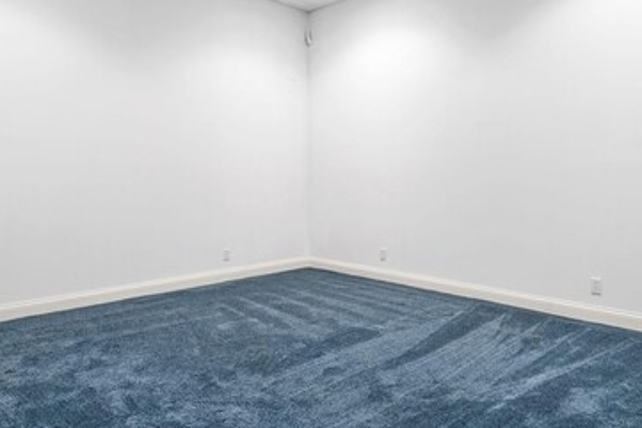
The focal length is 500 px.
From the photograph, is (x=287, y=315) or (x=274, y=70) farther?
(x=274, y=70)

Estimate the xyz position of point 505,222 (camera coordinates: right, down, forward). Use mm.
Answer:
(1668, 68, 4476)

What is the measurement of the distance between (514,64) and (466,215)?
1450 millimetres

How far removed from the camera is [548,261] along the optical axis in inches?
165

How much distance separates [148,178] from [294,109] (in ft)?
6.73

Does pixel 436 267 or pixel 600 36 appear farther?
pixel 436 267

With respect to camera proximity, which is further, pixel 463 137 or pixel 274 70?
pixel 274 70

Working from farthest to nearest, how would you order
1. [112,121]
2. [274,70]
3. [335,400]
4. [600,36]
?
1. [274,70]
2. [112,121]
3. [600,36]
4. [335,400]

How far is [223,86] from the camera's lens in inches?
212

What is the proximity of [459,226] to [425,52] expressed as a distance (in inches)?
71.1

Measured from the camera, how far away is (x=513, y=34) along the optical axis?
170 inches

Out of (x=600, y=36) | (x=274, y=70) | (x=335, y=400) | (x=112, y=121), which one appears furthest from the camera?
(x=274, y=70)

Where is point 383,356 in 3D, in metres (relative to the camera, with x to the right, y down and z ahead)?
(0.40, 0.89, 3.26)

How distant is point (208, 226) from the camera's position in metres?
5.36

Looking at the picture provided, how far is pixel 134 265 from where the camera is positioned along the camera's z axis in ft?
15.7

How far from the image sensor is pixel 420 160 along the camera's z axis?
5.11m

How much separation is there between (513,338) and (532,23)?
264 cm

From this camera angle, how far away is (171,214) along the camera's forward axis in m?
5.05

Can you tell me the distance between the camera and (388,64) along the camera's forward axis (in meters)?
5.35

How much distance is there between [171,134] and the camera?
5.02 meters

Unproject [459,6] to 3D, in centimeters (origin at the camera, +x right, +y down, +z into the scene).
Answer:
(135, -203, 469)

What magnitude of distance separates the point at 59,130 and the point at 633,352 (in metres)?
4.67

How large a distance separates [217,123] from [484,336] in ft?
11.3
